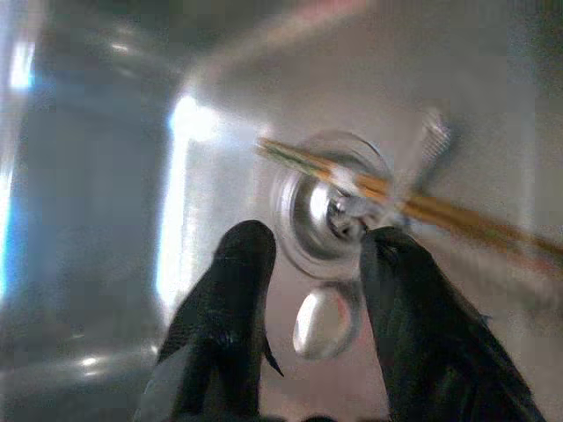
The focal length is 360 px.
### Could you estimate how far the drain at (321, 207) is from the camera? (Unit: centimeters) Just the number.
27.0

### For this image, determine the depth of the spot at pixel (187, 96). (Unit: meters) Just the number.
0.355

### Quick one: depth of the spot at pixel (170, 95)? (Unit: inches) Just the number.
13.8

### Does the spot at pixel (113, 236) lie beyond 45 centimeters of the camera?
No

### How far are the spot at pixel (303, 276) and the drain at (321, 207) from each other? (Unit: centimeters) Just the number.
5.4

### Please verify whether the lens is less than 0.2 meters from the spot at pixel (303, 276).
No

